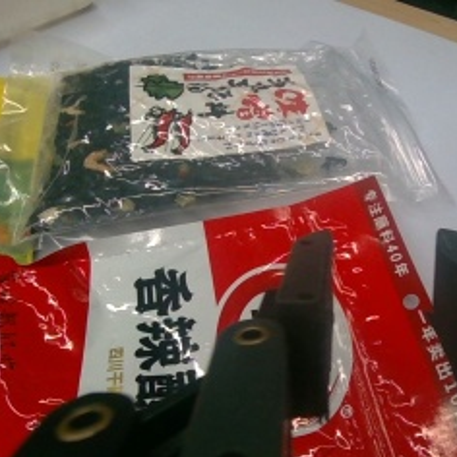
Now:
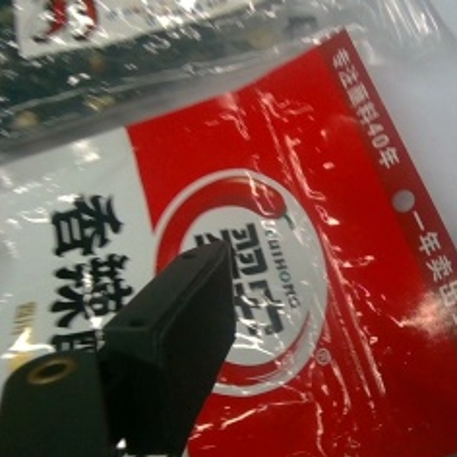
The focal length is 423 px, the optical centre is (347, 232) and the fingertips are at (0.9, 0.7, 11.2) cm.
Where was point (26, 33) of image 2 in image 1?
[136, 143]
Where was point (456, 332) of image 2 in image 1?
[446, 398]
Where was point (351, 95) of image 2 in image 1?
[376, 222]
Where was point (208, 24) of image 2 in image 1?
[270, 154]
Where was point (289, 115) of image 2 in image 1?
[328, 229]
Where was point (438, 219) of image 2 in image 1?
[436, 317]
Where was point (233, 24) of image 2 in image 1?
[289, 157]
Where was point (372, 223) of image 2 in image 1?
[387, 315]
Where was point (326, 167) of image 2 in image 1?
[354, 271]
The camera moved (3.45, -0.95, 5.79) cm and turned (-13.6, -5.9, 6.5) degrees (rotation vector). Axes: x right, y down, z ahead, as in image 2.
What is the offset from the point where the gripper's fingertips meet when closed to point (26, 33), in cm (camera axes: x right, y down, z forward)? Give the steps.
In image 1: (136, 143)
Lens distortion: small
Corrected for the turn = (136, 143) rotated by (13.6, 5.9, -6.5) degrees = (160, 62)
Shift in x = 160 - 26 = 134 px
Pixels from centre = 160 - 347 = -187 px
Depth = (focal length * move right - pixels from centre * move ahead) / shift = (423 * 3.45 - (-187) * 5.79) / 134 = (1459.35 - (-1082.73)) / 134 = 2542.08 / 134 = 19.0 cm
Right of the camera ~ -14.6 cm
Down from the camera ~ -9.0 cm
From the fingertips = (right, down, depth) - fingertips = (-14.6, -9.0, 19.0) - (0.9, 0.7, 11.2) = (-15.5, -9.7, 7.8) cm
If I closed now, would that point be between the fingertips? no
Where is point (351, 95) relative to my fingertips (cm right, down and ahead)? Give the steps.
In image 1: (376, 222)
Lens distortion: small
Corrected for the turn = (376, 222) rotated by (13.6, 5.9, -6.5) degrees = (415, 112)
Shift in x = 415 - 351 = 64 px
Pixels from centre = 415 - 347 = 68 px
Depth = (focal length * move right - pixels from centre * move ahead) / shift = (423 * 3.45 - 68 * 5.79) / 64 = (1459.35 - 393.72) / 64 = 1065.63 / 64 = 16.7 cm
Right of the camera = (x - centre x) * depth / focal length = (351 - 347) * 16.7 / 423 = 0.2 cm
Down from the camera = (y - centre y) * depth / focal length = (95 - 232) * 16.7 / 423 = -5.4 cm
From the fingertips = (right, down, depth) - fingertips = (0.2, -5.4, 16.7) - (0.9, 0.7, 11.2) = (-0.7, -6.1, 5.5) cm
If I closed now, would that point be between the fingertips? no
